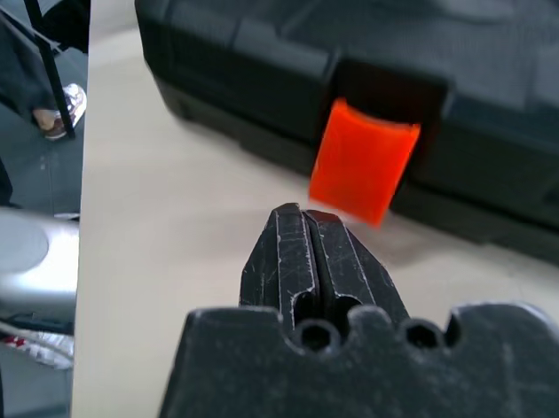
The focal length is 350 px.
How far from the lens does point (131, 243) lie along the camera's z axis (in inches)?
5.67

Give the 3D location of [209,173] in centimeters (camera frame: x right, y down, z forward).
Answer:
(-3.2, -1.7, 16.4)

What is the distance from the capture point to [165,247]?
143mm

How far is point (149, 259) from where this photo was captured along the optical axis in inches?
5.52

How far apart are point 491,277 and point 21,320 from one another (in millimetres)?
322

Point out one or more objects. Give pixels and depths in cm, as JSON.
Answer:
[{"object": "latch", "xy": [366, 159], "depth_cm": 11.2}]

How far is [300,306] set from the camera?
61mm

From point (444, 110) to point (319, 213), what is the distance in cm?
5.5

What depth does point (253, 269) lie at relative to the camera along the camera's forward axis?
0.069 m

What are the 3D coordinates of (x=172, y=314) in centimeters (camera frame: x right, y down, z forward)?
(-3.9, 3.9, 12.8)

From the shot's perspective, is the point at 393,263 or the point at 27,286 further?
the point at 27,286

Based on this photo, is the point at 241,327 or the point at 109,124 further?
the point at 109,124

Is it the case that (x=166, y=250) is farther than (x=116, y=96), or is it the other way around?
(x=116, y=96)

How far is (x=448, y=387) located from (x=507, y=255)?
121mm

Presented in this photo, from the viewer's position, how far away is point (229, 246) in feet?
0.469

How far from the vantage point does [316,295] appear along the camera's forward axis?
2.45 inches

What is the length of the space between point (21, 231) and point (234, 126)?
0.762ft

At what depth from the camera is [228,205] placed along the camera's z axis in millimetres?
154
